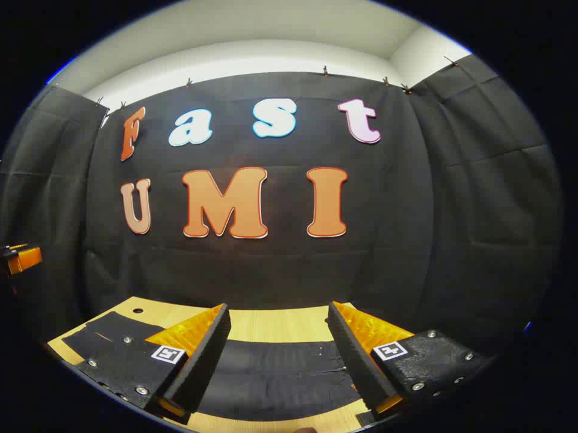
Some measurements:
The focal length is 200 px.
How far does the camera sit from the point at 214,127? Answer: 72.6 centimeters
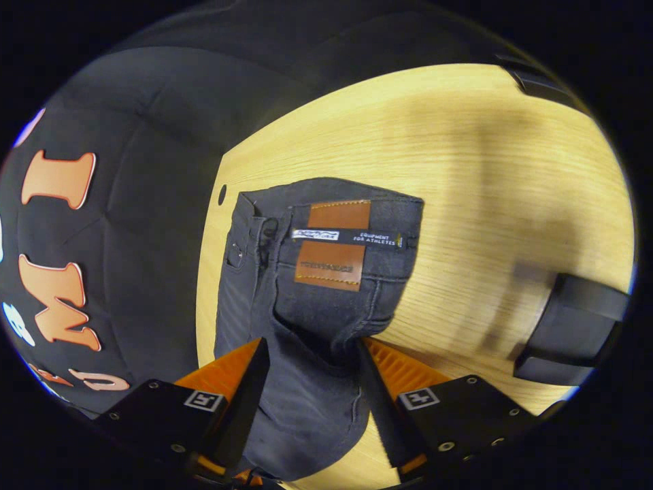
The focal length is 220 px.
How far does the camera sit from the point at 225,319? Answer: 31.9 centimeters
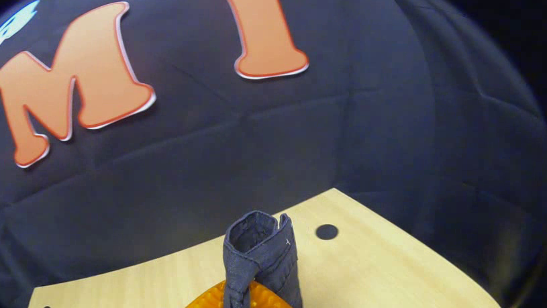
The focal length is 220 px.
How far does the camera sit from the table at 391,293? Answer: 24.8 centimeters
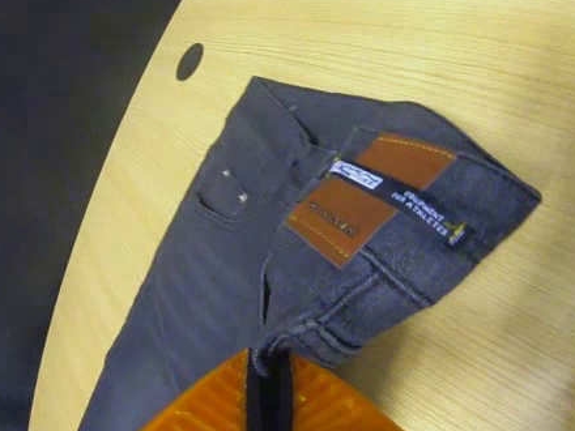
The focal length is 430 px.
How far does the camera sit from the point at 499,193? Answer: 17.4 centimeters
